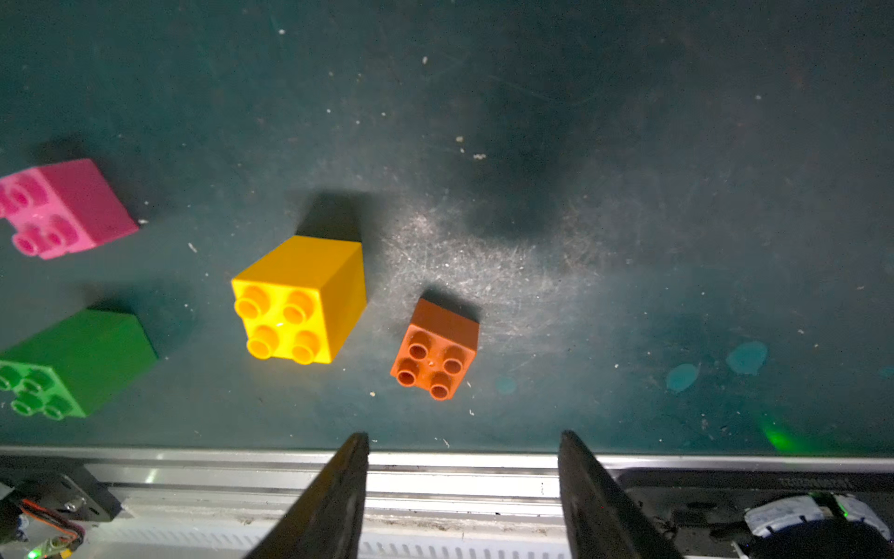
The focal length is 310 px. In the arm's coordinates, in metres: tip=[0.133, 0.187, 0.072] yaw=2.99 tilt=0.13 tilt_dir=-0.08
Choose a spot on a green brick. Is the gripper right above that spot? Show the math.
Green brick: pixel (104, 364)
Where the gripper would land: (467, 350)
Gap right in the image ~ -0.184 m
Gap up in the image ~ -0.023 m
Image right, in the arm's axes = (cos(yaw), sin(yaw)) = (cos(2.99), sin(2.99)) = (-0.989, 0.151)
Image up, in the arm's axes = (-sin(yaw), cos(yaw)) = (-0.151, -0.989)
Move = gap right * image right + gap up * image up = -0.184 * (-0.989, 0.151) + (-0.023) * (-0.151, -0.989) = (0.185, -0.005) m
Target = tip + move = (0.133, 0.187) + (0.185, -0.005) = (0.318, 0.182) m
Length of the move = sqrt(0.185**2 + (-0.005)**2) = 0.185 m
Lined up (within 0.02 m)? 0.185 >= 0.02, so no
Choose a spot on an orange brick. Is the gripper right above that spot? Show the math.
Orange brick: pixel (439, 348)
Where the gripper would land: (467, 350)
Gap right in the image ~ -0.012 m
Gap up in the image ~ 0.000 m
Image right, in the arm's axes = (cos(yaw), sin(yaw)) = (cos(2.99), sin(2.99)) = (-0.989, 0.151)
Image up, in the arm's axes = (-sin(yaw), cos(yaw)) = (-0.151, -0.989)
Move = gap right * image right + gap up * image up = -0.012 * (-0.989, 0.151) + 0.000 * (-0.151, -0.989) = (0.012, -0.002) m
Target = tip + move = (0.133, 0.187) + (0.012, -0.002) = (0.145, 0.185) m
Length of the move = sqrt(0.012**2 + (-0.002)**2) = 0.012 m
Lined up (within 0.02 m)? 0.012 < 0.02, so yes
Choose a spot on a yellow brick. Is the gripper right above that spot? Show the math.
Yellow brick: pixel (299, 292)
Where the gripper would land: (467, 350)
Gap right in the image ~ -0.057 m
Gap up in the image ~ 0.034 m
Image right, in the arm's axes = (cos(yaw), sin(yaw)) = (cos(2.99), sin(2.99)) = (-0.989, 0.151)
Image up, in the arm's axes = (-sin(yaw), cos(yaw)) = (-0.151, -0.989)
Move = gap right * image right + gap up * image up = -0.057 * (-0.989, 0.151) + 0.034 * (-0.151, -0.989) = (0.051, -0.042) m
Target = tip + move = (0.133, 0.187) + (0.051, -0.042) = (0.184, 0.145) m
Length of the move = sqrt(0.051**2 + (-0.042)**2) = 0.066 m
Lined up (within 0.02 m)? 0.066 >= 0.02, so no
